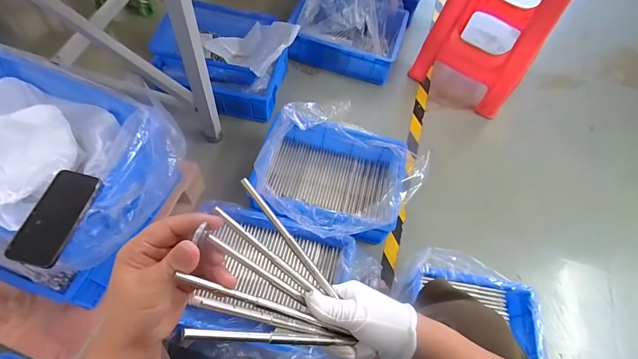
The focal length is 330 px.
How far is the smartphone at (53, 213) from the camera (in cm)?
52.8
